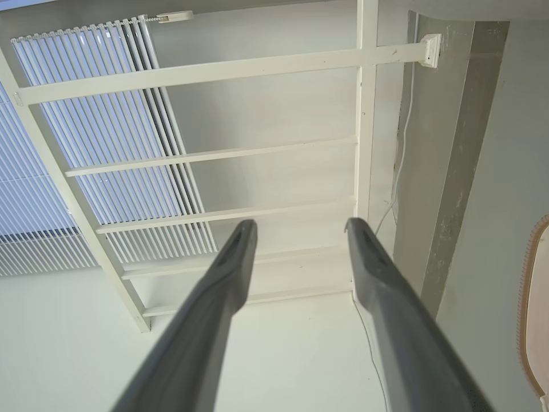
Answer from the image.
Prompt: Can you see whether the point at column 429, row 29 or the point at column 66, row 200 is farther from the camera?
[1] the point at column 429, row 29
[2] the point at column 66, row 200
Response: 2

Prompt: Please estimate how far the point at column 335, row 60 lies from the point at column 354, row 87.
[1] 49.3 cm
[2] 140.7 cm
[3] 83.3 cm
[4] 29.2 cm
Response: 4

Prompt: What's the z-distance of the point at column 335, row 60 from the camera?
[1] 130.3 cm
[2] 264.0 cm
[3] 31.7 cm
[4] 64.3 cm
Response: 4

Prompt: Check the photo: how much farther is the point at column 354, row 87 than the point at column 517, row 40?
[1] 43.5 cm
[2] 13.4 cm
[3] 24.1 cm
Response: 1

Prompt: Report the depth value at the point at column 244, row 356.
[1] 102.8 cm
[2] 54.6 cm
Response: 1

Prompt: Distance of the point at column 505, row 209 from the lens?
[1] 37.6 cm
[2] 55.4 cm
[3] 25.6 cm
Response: 2

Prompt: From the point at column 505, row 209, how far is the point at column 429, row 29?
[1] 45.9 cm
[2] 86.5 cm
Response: 1

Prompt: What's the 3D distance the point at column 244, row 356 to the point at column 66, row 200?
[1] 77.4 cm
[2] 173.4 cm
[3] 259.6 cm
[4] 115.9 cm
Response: 1

